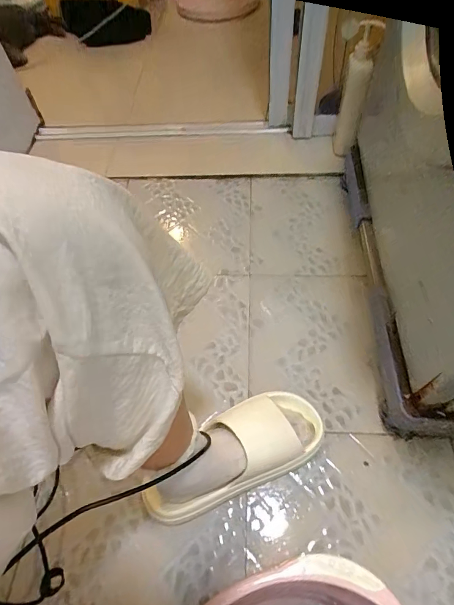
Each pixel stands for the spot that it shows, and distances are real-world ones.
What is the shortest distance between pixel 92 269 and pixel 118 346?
0.053 meters

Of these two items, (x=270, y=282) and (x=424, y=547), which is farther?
(x=270, y=282)

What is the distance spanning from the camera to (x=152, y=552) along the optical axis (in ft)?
1.587

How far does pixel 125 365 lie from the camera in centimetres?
22.8

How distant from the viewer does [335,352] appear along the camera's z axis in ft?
2.120

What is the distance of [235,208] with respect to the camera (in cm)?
79.0

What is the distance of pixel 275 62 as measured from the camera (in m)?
0.797

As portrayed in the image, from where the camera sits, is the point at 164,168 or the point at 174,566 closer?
the point at 174,566

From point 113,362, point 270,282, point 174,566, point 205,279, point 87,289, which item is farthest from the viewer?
point 270,282

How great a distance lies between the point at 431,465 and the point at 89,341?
21.35 inches

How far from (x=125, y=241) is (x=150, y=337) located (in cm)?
7.1

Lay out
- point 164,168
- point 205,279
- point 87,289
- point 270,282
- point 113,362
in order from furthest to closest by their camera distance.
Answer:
point 164,168 → point 270,282 → point 205,279 → point 113,362 → point 87,289

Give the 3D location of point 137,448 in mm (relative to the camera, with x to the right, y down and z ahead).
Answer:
(-67, 109, 276)

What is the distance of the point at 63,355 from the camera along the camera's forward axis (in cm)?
18.0

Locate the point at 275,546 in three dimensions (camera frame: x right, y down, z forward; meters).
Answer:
(0.063, 0.323, 0.490)

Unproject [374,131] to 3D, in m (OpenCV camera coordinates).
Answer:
(0.304, -0.355, 0.766)

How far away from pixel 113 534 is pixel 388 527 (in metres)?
0.371

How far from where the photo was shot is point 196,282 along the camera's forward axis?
1.003 feet

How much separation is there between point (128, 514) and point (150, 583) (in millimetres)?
87

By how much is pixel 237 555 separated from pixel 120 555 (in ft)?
0.496

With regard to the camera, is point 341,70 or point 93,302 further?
point 341,70

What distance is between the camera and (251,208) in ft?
2.610

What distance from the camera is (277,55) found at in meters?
0.779
